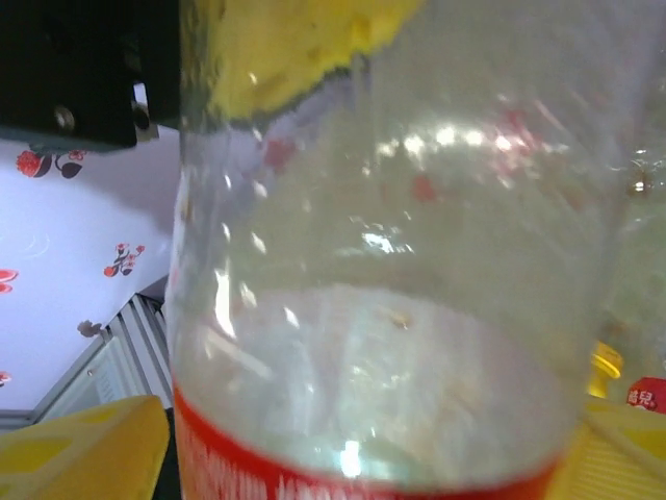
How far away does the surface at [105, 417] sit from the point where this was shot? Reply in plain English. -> The range from the camera to the surface at [105, 417] is 80 millimetres.
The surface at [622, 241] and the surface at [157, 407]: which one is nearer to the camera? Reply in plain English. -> Measured from the camera, the closer of the surface at [622, 241] and the surface at [157, 407] is the surface at [157, 407].
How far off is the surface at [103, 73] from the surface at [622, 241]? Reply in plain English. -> Measured in 3D, the distance from the surface at [622, 241] to the surface at [103, 73] is 397 millimetres.
